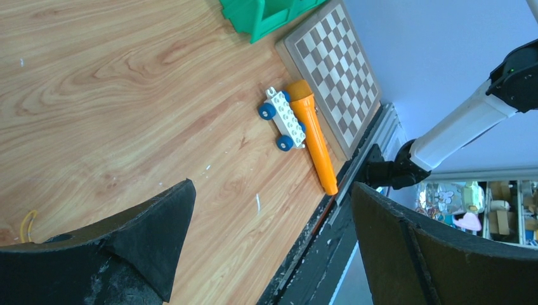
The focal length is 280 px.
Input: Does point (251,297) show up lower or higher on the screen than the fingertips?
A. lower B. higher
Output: A
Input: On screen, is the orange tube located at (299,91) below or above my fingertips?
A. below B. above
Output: B
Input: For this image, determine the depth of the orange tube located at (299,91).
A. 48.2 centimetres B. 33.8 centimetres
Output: A
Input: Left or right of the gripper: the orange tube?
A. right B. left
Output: A
